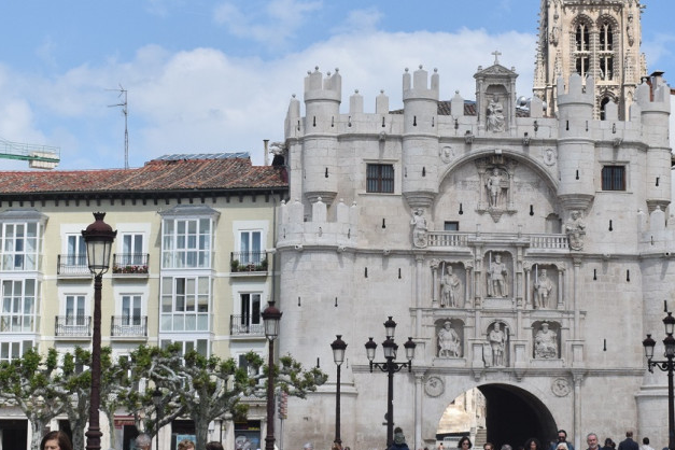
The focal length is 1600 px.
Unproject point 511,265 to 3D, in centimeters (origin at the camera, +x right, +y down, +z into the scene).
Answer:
(776, 180, 7104)

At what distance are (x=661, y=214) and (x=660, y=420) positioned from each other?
9.08 metres

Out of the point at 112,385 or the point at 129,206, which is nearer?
the point at 112,385

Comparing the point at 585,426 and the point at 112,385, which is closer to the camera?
the point at 112,385

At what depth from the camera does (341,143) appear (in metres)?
71.1

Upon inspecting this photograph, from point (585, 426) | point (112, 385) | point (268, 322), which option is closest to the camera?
point (268, 322)

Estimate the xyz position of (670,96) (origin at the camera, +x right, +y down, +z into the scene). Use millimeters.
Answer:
(15885, -6139, 75889)

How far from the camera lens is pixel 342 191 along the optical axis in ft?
232

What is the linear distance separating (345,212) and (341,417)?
8.81 meters

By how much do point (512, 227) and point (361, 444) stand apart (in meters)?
11.9

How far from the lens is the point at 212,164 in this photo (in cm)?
7567

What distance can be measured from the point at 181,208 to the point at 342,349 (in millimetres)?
23090

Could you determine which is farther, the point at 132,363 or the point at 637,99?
the point at 637,99

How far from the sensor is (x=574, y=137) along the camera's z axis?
7169 cm

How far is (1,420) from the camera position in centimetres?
7062

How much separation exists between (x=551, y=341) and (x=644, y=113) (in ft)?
37.6

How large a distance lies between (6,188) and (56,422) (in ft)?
35.0

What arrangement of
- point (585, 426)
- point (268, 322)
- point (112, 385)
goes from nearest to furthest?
point (268, 322) → point (112, 385) → point (585, 426)

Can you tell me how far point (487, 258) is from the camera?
70.9 m

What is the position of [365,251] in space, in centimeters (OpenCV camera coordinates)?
(123, 116, 7024)

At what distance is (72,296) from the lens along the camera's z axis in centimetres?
7203

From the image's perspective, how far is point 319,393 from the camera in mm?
68137

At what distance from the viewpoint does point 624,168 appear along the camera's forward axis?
7243 centimetres
